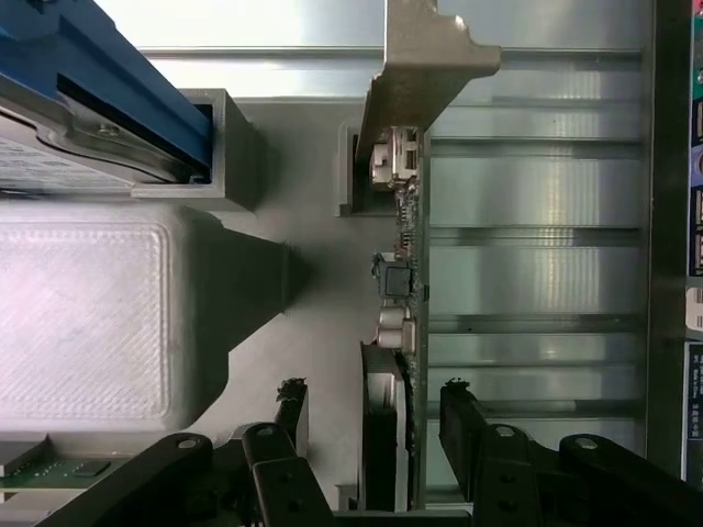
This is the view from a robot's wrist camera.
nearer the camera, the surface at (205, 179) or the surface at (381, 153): The surface at (381, 153)
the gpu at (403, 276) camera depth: 0.116m
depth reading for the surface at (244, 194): 0.172m
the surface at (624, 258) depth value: 0.193m
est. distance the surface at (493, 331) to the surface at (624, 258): 0.067m
